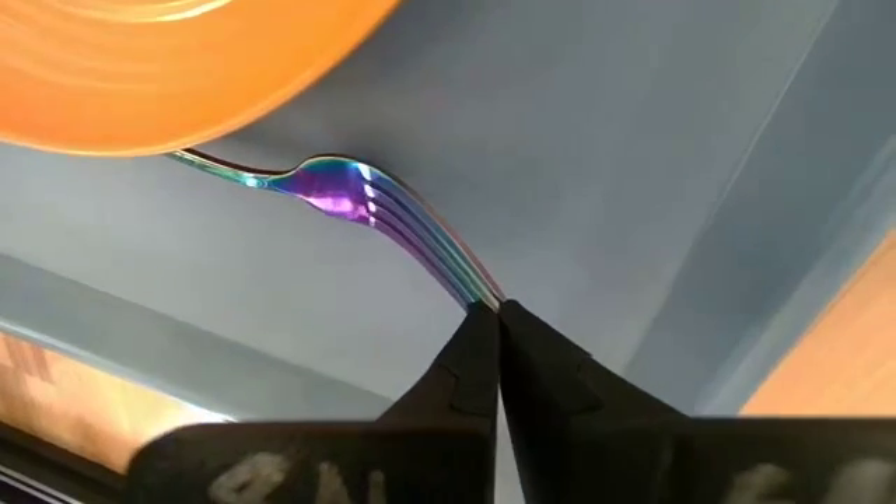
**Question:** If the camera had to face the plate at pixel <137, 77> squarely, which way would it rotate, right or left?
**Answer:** left

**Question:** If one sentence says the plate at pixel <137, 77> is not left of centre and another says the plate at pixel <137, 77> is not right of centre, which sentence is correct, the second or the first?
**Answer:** the second

